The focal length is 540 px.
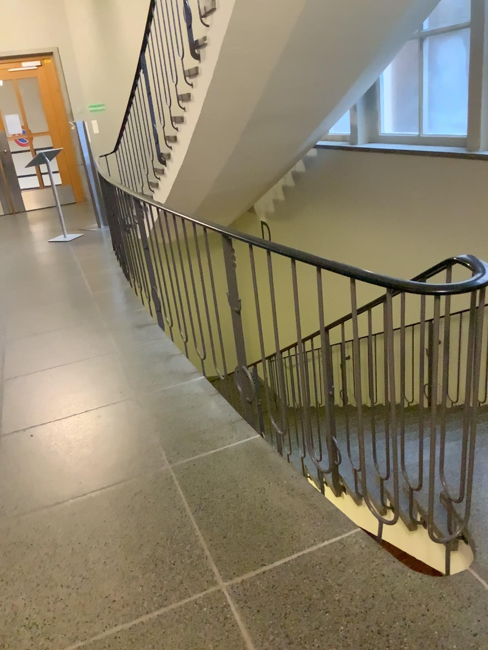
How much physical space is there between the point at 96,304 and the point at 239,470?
8.29ft

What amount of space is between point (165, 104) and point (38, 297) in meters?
2.04

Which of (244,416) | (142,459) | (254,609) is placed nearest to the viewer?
(254,609)

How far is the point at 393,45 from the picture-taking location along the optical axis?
3828 millimetres

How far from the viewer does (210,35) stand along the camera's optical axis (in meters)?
3.59

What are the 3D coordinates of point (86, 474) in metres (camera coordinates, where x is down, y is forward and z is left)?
(0.66, 2.27, 0.66)

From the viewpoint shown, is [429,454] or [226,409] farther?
[226,409]

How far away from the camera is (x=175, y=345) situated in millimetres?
3283

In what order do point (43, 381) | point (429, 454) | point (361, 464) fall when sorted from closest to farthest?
point (429, 454) < point (361, 464) < point (43, 381)

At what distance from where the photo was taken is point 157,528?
6.34 ft

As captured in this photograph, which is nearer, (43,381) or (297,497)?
(297,497)

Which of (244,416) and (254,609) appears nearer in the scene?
(254,609)

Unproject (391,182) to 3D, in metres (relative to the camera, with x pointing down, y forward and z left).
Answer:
(-1.23, 4.90, -1.35)

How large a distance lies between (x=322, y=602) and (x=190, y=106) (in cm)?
379

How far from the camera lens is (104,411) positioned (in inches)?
108

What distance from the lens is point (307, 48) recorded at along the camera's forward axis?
3.56 metres

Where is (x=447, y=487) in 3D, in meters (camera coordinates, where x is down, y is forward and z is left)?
(0.68, 2.17, -0.82)

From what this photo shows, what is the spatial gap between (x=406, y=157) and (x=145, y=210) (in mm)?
2388

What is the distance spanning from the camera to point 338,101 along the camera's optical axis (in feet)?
14.7

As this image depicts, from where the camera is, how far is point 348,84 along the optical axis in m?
4.22

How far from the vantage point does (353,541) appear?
5.77 feet

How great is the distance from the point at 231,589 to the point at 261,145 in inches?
160

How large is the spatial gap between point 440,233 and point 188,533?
3.56m
